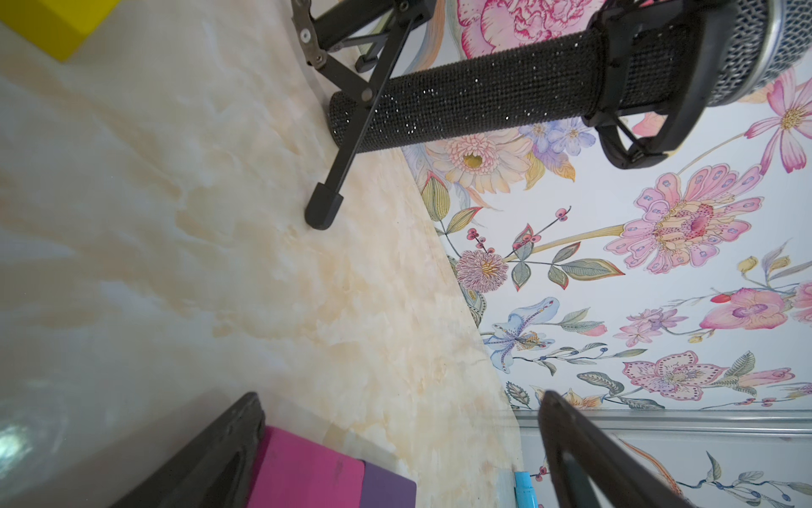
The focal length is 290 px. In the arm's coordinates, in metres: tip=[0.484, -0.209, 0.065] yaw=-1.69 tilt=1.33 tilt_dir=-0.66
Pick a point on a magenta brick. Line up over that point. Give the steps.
Magenta brick: at (307, 470)
Spot straight below the gripper: (281, 411)
Offset right in the image ≈ 0.003 m
Offset up in the image ≈ -0.019 m
Image right, in the arm's axes = (cos(yaw), sin(yaw)) = (cos(-1.69), sin(-1.69)) = (-0.119, -0.993)
Image up, in the arm's axes = (-sin(yaw), cos(yaw)) = (0.993, -0.119)
Move = offset right × image right + offset up × image up = 0.003 × (-0.119, -0.993) + (-0.019) × (0.993, -0.119) = (-0.019, -0.001) m
Goal = tip + move = (0.484, -0.209) + (-0.019, -0.001) = (0.465, -0.210) m
Length of the move = √((-0.019)² + (-0.001)²) = 0.019 m
Lined up to begin with (within 0.02 m)? 0.019 < 0.02, so yes
